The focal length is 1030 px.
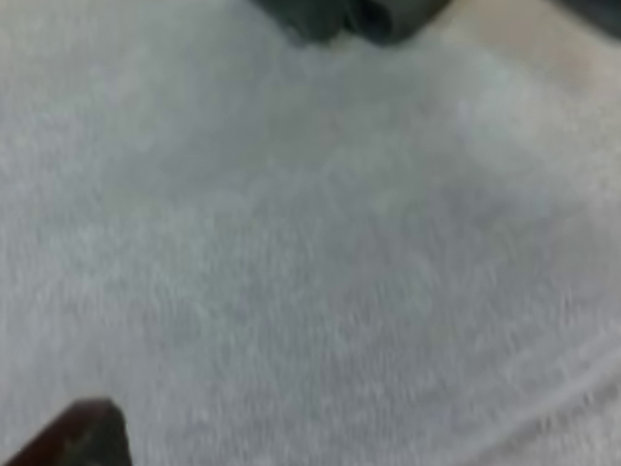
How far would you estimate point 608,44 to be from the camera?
60.8 centimetres

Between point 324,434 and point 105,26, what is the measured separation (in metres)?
0.230

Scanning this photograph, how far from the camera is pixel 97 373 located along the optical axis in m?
0.400

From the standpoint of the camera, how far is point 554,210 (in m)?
0.511

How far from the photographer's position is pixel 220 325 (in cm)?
42.6

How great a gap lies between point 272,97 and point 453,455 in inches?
7.78

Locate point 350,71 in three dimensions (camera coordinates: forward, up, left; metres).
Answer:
(0.535, 0.084, -0.021)

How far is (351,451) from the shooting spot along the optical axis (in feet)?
1.327

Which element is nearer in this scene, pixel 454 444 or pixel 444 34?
pixel 454 444

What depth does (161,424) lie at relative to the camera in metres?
0.394

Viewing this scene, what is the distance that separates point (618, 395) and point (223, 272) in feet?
0.590

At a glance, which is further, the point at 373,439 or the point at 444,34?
the point at 444,34

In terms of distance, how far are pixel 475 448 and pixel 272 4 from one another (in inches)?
9.81

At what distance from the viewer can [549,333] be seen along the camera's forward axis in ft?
1.516

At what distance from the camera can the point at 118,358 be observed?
1.331 ft

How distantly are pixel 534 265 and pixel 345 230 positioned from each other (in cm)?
9.3

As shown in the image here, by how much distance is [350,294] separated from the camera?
450mm

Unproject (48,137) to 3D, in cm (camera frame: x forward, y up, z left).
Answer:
(45.8, 4.2, 11.6)

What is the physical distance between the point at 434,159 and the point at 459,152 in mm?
16

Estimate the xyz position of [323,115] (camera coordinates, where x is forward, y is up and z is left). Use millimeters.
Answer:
(510, 59, -6)
